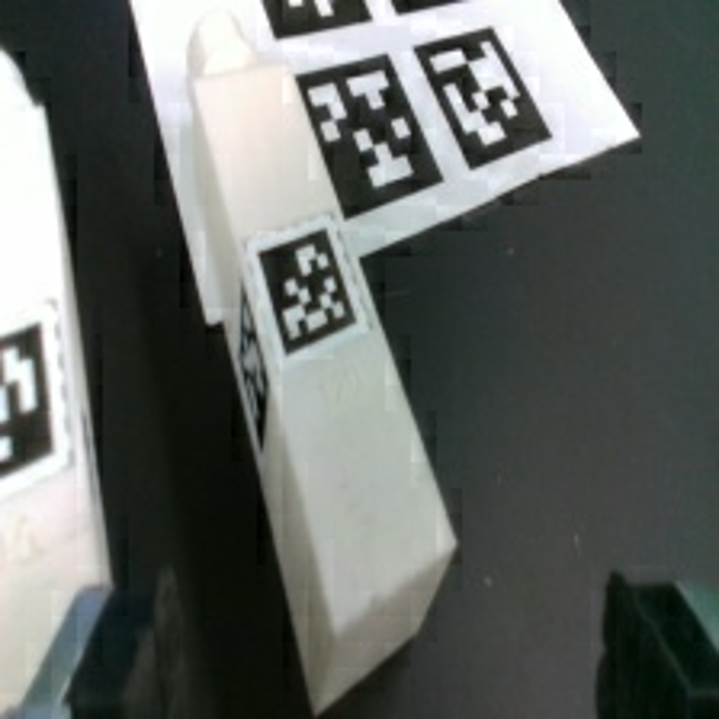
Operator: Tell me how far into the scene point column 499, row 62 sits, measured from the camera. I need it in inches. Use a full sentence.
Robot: Point column 499, row 62 lies at roughly 9.5 inches from the camera.
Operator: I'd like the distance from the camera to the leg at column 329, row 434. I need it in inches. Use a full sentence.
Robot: The camera's distance to the leg at column 329, row 434 comes out to 4.5 inches.
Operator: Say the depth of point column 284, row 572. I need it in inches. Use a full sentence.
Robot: The distance between the lens and point column 284, row 572 is 5.2 inches.
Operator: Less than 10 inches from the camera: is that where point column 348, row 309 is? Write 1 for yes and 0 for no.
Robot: 1
